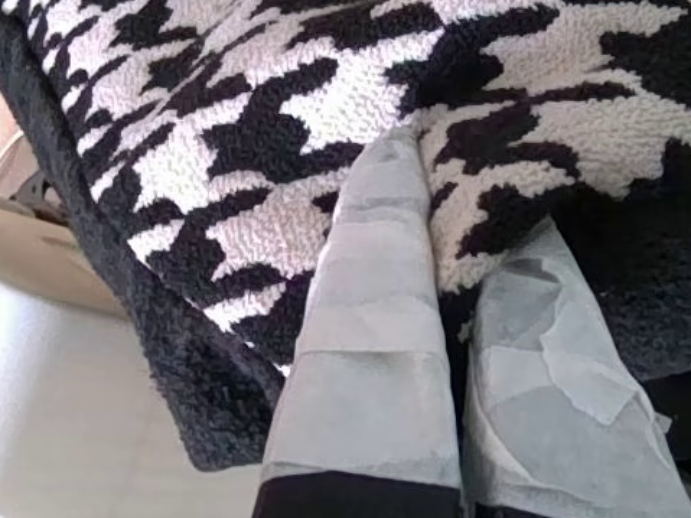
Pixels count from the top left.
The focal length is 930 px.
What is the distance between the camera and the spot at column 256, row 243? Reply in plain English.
The spot at column 256, row 243 appears at a camera distance of 5.8 inches.
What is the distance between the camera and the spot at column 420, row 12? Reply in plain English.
The spot at column 420, row 12 appears at a camera distance of 5.4 inches.
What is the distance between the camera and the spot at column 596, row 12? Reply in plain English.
The spot at column 596, row 12 appears at a camera distance of 5.2 inches.
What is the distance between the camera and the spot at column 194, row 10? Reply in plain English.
The spot at column 194, row 10 appears at a camera distance of 7.2 inches.
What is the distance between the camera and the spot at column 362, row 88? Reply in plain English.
The spot at column 362, row 88 appears at a camera distance of 5.4 inches.
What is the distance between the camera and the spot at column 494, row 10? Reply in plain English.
The spot at column 494, row 10 appears at a camera distance of 5.3 inches.
